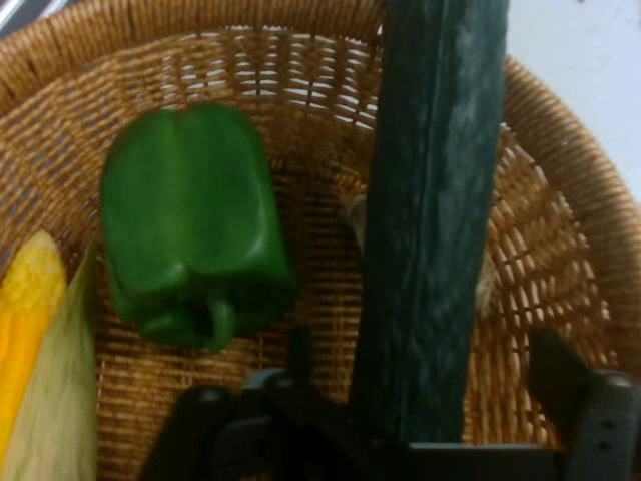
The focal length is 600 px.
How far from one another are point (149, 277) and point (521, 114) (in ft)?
0.485

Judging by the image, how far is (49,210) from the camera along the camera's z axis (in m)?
0.257

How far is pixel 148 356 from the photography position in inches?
10.06

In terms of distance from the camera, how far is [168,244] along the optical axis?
20.6 cm

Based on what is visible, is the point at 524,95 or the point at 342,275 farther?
the point at 342,275

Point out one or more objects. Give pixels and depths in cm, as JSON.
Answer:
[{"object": "corn cob", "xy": [30, 331], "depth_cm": 22.1}, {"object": "green pepper", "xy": [190, 225], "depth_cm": 20.8}, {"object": "cucumber", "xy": [431, 220], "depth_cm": 16.9}]

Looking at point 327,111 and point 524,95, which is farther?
point 327,111

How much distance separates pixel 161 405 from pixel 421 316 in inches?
5.17

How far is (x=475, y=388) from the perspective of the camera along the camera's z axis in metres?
0.249

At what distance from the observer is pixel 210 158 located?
0.218 meters

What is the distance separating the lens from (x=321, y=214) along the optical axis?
27.5 centimetres

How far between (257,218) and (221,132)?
0.037 metres

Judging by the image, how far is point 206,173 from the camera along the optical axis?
0.216m

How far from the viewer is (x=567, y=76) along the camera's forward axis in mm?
312

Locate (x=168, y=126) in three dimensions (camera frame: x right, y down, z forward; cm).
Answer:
(-5.5, -4.1, 22.1)

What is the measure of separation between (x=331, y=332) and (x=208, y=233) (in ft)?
0.261

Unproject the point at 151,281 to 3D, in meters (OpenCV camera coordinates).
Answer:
(-0.057, 0.014, 0.203)
